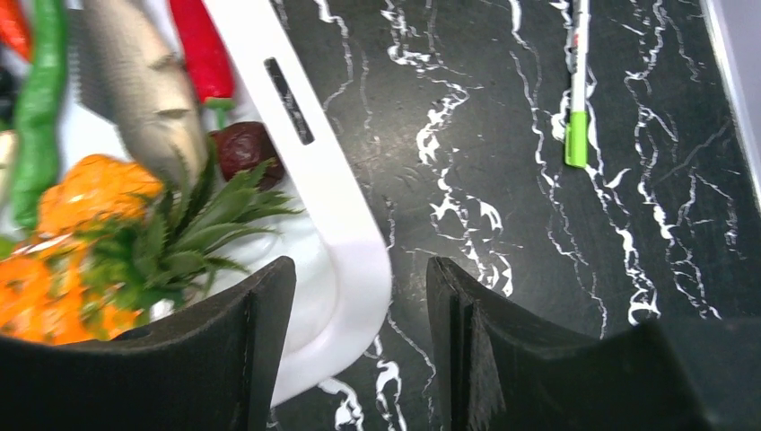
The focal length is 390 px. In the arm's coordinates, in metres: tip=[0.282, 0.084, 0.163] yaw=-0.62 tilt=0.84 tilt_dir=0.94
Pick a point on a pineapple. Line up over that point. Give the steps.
Pineapple: pixel (118, 253)
Where the gripper would land: (360, 260)
Offset right in the picture ≈ -0.138 m
Offset up in the picture ≈ -0.004 m
Picture right, in the arm's axes = (cos(yaw), sin(yaw)) = (cos(-0.62), sin(-0.62)) = (0.814, -0.581)
Picture up, in the arm's axes = (-sin(yaw), cos(yaw)) = (0.581, 0.814)
Move = offset right × picture right + offset up × picture up = -0.138 × (0.814, -0.581) + (-0.004) × (0.581, 0.814) = (-0.115, 0.077) m
Target = tip + move = (0.282, 0.084) + (-0.115, 0.077) = (0.167, 0.161) m
Distance to move = √((-0.115)² + 0.077²) = 0.138 m
Lined up before moving (within 0.02 m)? 0.138 ≥ 0.02, so no
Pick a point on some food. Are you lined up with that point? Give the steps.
Food: pixel (38, 105)
Where the gripper would land: (360, 260)
Offset right in the picture ≈ -0.226 m
Offset up in the picture ≈ 0.093 m
Picture right, in the arm's axes = (cos(yaw), sin(yaw)) = (cos(-0.62), sin(-0.62)) = (0.814, -0.581)
Picture up, in the arm's axes = (-sin(yaw), cos(yaw)) = (0.581, 0.814)
Move = offset right × picture right + offset up × picture up = -0.226 × (0.814, -0.581) + 0.093 × (0.581, 0.814) = (-0.130, 0.207) m
Target = tip + move = (0.282, 0.084) + (-0.130, 0.207) = (0.152, 0.291) m
Distance to move = √((-0.130)² + 0.207²) = 0.244 m
Lined up (within 0.02 m)? 0.244 ≥ 0.02, so no
